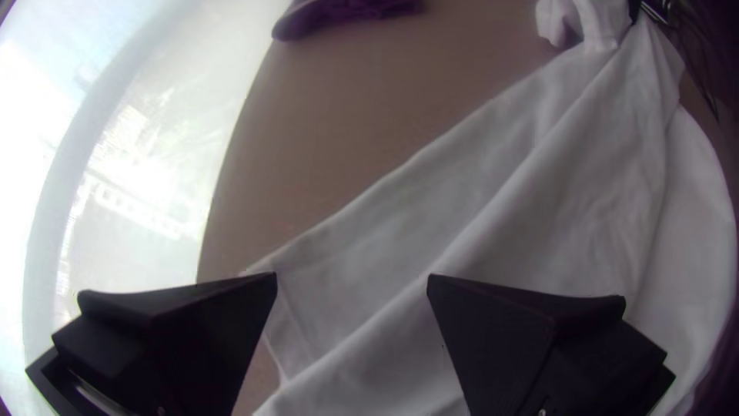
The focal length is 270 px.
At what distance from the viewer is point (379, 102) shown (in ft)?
0.74

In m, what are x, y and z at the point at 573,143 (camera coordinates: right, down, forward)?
(0.175, -0.054, 0.148)

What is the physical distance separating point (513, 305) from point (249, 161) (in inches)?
10.20

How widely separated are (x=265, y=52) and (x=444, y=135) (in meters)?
0.32

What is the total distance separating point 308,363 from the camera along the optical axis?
0.16 metres

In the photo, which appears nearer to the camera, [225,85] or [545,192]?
[545,192]

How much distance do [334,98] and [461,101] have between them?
0.12 meters

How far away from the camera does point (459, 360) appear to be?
0.08 metres

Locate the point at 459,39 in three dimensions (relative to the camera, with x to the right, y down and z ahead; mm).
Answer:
(118, -187, 224)

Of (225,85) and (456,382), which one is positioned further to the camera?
(225,85)

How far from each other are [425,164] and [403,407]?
0.17m

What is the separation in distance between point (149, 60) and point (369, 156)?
1.304ft

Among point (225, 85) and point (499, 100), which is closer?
point (499, 100)

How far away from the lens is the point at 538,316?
0.149ft

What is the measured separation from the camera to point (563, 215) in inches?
5.39

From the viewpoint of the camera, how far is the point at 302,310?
0.18 m

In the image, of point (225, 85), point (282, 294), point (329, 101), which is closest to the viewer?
point (282, 294)

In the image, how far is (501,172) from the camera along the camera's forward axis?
164 mm

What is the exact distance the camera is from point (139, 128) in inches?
11.18

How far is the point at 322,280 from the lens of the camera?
0.18 meters

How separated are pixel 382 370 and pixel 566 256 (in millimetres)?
140

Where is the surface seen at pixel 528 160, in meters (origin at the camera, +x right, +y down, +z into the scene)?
(0.129, -0.038, 0.159)

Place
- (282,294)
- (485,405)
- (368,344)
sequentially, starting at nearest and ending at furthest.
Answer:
(485,405) → (368,344) → (282,294)
